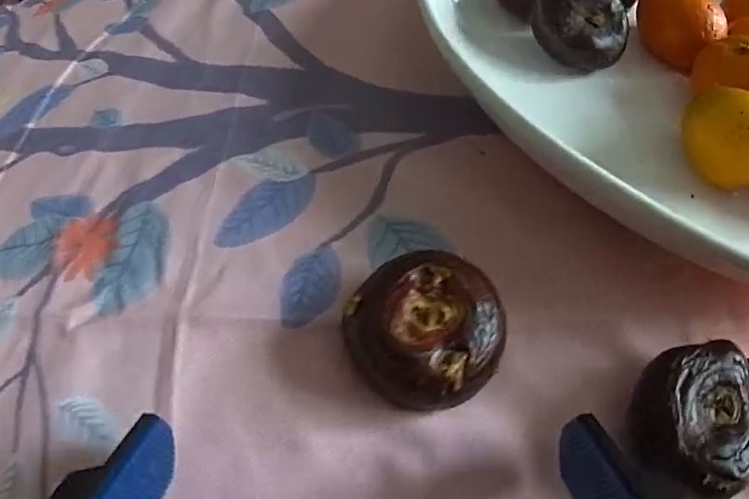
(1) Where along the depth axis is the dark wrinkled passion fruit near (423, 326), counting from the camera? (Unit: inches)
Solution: Roughly 4.8in.
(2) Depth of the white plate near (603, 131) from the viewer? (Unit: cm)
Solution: Roughly 17.1cm.
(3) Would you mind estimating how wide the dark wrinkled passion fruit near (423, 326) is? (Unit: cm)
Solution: Roughly 3.9cm.
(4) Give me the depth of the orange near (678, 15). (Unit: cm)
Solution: Roughly 17.4cm.
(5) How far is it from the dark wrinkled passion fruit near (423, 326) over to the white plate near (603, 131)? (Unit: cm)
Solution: Roughly 10.9cm.
